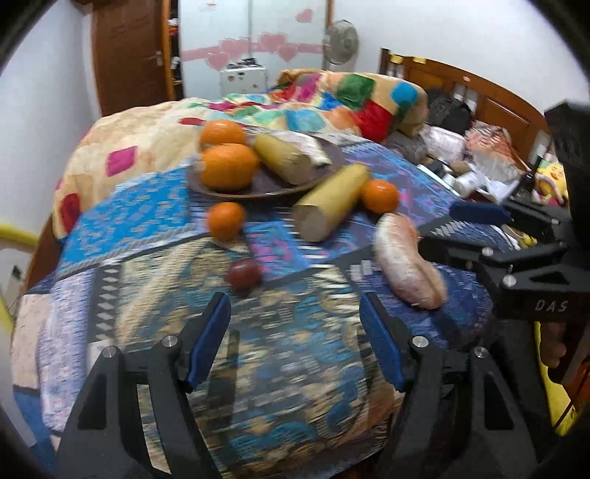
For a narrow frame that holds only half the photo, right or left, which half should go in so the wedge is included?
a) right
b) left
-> a
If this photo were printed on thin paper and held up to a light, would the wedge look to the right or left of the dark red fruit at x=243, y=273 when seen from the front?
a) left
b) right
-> b
